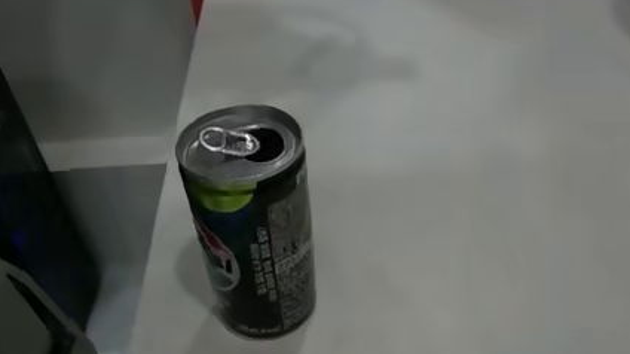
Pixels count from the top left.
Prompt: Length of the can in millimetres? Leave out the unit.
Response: 110

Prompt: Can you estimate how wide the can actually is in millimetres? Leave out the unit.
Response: 48

